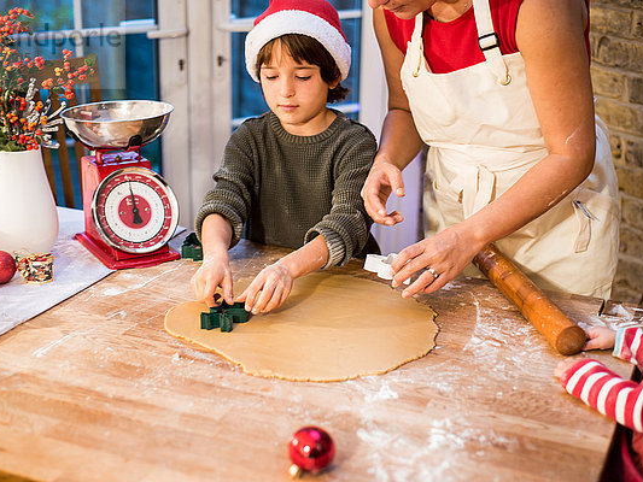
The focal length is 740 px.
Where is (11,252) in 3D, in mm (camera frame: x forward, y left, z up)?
(1621, 690, -25)

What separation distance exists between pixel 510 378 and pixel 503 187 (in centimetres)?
59

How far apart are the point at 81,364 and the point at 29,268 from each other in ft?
1.33

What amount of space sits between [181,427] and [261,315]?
0.40 meters

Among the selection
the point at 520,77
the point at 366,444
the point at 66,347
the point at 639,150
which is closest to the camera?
the point at 366,444

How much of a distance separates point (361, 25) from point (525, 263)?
160 cm

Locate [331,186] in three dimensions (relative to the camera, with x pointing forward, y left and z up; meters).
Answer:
(1.80, -0.02, 0.13)

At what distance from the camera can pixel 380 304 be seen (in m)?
1.48

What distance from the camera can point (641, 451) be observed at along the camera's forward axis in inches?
43.0

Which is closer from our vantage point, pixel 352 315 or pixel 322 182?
pixel 352 315

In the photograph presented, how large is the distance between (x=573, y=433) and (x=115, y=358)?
734 millimetres

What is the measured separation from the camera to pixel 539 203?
1.45m

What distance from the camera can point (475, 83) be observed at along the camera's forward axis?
1571 millimetres

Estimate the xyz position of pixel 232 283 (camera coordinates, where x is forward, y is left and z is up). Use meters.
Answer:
(1.49, 0.18, -0.09)

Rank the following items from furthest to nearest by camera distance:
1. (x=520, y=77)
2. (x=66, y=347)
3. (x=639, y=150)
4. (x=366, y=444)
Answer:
(x=639, y=150) → (x=520, y=77) → (x=66, y=347) → (x=366, y=444)

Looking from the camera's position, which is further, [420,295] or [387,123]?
[387,123]

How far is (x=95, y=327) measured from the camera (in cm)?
135

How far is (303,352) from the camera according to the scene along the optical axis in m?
1.26

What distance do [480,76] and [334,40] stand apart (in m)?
0.35

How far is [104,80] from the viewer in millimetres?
2735

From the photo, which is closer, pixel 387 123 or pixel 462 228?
pixel 462 228

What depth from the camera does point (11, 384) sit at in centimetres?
114

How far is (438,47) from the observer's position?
1612mm
